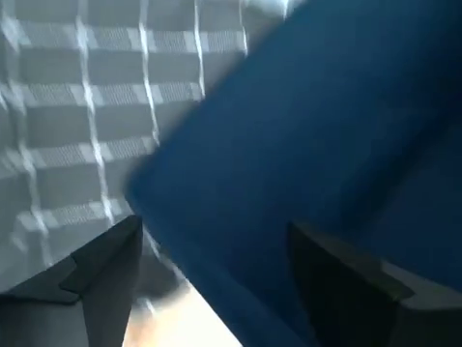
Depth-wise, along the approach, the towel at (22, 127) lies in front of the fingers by 2.9 in.
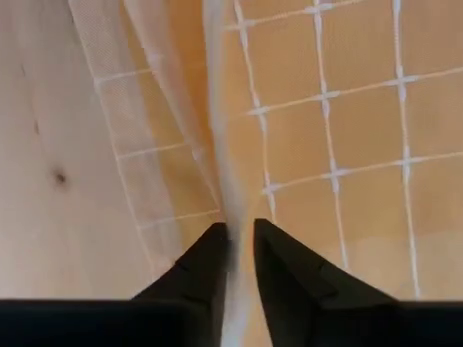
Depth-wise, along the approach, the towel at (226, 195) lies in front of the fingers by 1.7 in.
